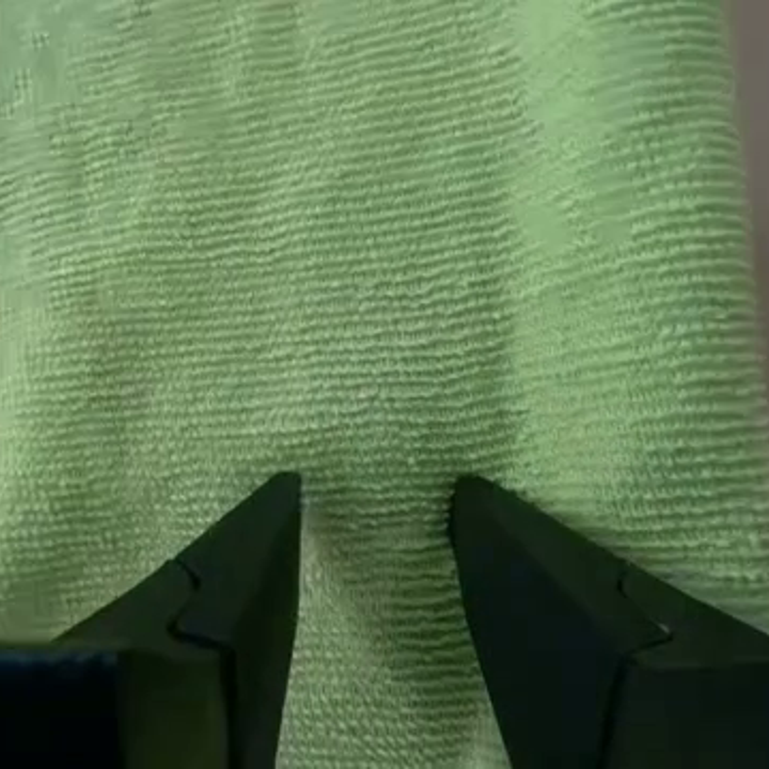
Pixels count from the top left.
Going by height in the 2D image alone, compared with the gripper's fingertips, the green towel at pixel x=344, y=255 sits higher.
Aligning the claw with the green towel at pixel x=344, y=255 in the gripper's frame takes 8 millimetres left and 39 millimetres up.
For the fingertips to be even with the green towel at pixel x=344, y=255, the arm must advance 10 millimetres.
